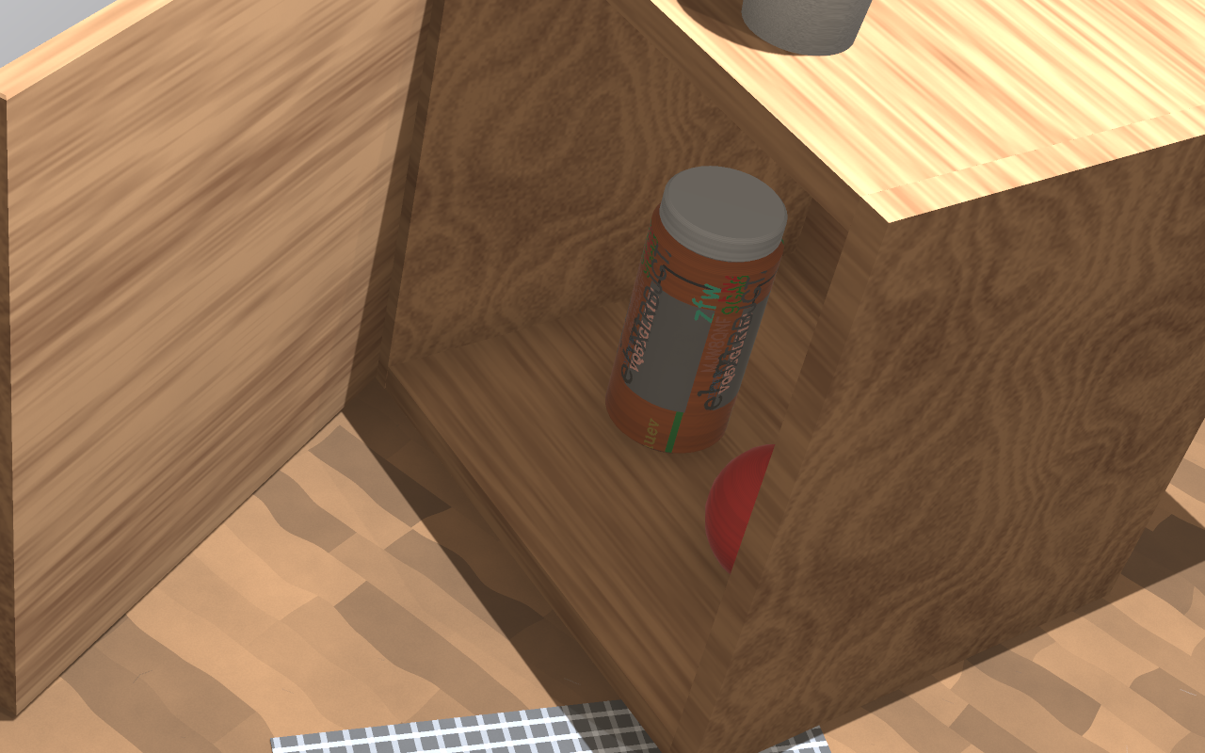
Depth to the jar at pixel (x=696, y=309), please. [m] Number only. 0.974
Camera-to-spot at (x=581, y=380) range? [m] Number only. 1.078
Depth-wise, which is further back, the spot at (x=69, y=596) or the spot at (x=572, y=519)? spot at (x=572, y=519)
